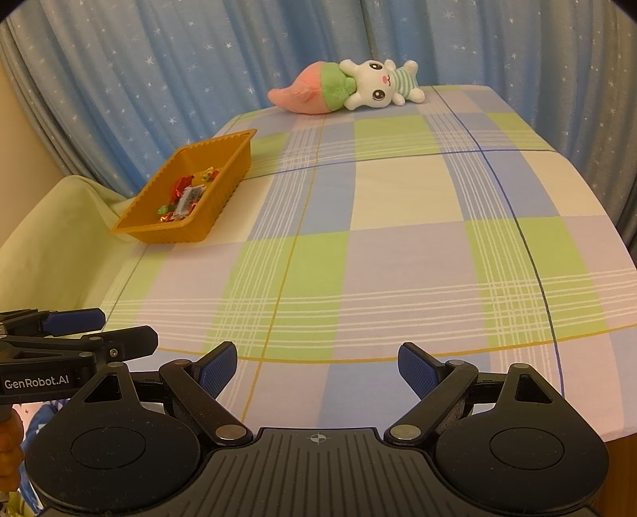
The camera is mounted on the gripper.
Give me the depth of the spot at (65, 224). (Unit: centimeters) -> 92.5 cm.
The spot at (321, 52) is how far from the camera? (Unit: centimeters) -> 76.1 cm.
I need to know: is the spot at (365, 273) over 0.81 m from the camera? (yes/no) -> No.
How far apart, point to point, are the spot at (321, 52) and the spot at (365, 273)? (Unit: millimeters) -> 838 mm.
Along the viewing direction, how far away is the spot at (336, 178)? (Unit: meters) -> 0.460 m.
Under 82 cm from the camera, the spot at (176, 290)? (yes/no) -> Yes.
